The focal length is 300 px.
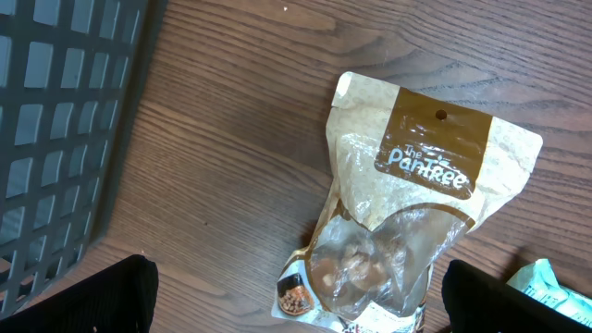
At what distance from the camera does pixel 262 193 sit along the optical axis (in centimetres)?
28.7

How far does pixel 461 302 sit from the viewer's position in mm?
86

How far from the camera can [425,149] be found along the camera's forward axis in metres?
0.21

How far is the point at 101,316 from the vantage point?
2.90 inches

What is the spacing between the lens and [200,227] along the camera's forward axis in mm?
309

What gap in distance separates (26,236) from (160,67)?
0.17 m

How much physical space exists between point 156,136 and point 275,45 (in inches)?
5.80

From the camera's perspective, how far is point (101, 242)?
34.2cm

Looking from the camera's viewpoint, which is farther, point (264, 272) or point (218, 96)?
point (264, 272)

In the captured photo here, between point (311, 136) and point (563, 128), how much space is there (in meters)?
0.19

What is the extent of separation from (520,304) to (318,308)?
0.22 metres

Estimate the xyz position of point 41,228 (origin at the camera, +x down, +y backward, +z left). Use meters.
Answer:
(0.044, -0.217, 0.187)

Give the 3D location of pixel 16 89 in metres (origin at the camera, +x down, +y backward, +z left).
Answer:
(-0.041, -0.155, 0.146)

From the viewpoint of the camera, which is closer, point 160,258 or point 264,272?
point 264,272

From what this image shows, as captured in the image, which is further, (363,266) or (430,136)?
(363,266)

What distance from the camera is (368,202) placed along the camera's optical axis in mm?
234

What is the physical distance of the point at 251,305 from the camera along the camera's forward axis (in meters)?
0.32
